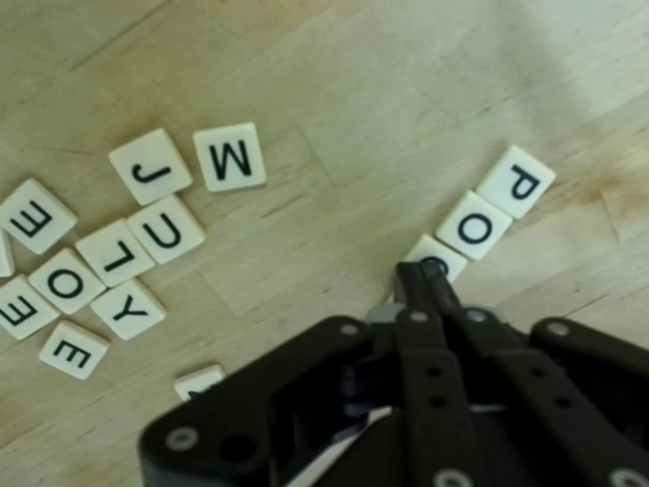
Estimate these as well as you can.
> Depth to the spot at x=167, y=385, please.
19 centimetres
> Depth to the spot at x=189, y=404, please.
9 centimetres
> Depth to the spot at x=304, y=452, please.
11 centimetres
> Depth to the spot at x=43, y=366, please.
18 centimetres
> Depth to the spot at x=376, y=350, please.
12 centimetres
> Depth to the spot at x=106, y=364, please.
19 centimetres
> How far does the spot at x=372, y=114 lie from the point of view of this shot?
15 centimetres
